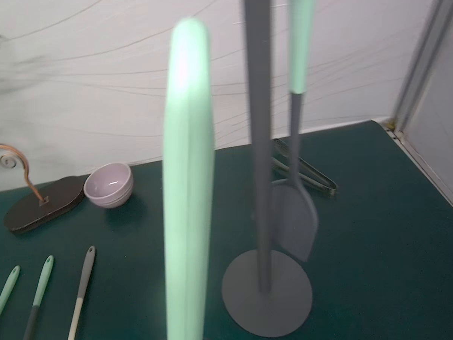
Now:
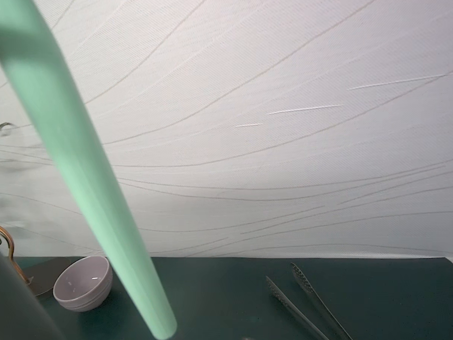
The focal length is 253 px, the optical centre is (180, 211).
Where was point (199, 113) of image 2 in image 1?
[201, 11]
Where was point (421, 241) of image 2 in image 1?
[358, 107]
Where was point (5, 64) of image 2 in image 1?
out of view
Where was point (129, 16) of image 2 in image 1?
out of view
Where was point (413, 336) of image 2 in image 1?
[354, 167]
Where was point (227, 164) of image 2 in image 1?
[223, 60]
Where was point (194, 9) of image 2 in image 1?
out of view
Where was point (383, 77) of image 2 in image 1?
out of view
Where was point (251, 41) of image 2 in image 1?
out of view
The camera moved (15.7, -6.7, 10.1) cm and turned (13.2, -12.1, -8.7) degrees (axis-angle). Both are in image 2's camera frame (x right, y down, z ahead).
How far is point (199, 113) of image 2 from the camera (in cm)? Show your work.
In image 1: (201, 11)
Lens distortion: small, but non-square pixels can throw off triangulation
Depth ≈ 41.3 cm
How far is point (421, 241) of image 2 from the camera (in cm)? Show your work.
In image 1: (358, 107)
Lens distortion: small, but non-square pixels can throw off triangulation
Depth ≈ 40.8 cm
